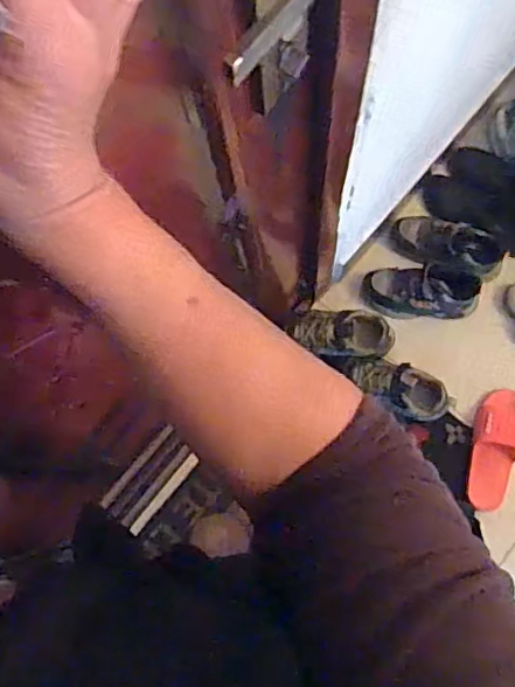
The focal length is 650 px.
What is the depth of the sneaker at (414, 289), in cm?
128.7
